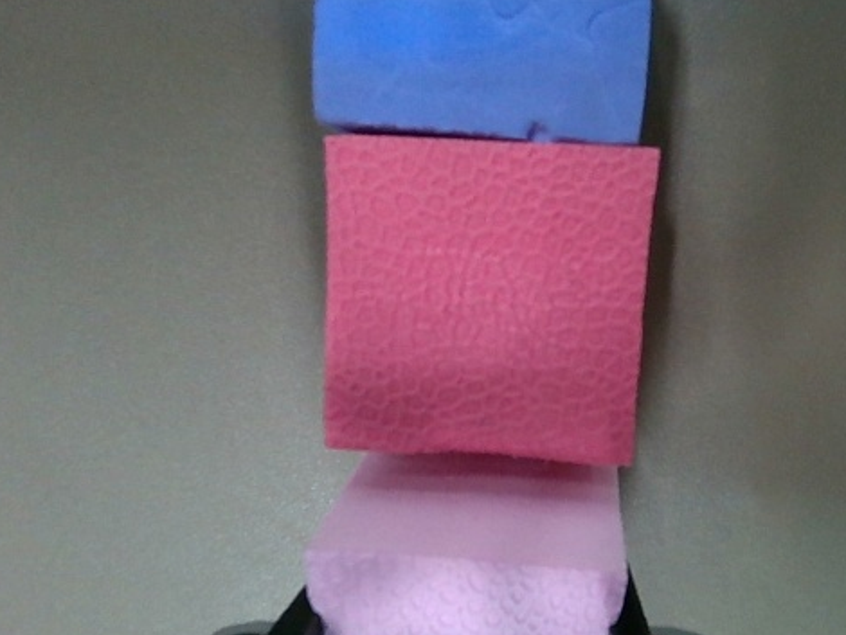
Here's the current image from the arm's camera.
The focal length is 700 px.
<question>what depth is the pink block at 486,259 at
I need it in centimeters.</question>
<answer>13.0 cm</answer>
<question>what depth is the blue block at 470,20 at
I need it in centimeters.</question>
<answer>12.1 cm</answer>
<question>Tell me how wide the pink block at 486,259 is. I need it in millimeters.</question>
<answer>59 mm</answer>
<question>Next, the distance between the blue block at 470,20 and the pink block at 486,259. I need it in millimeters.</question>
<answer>42 mm</answer>
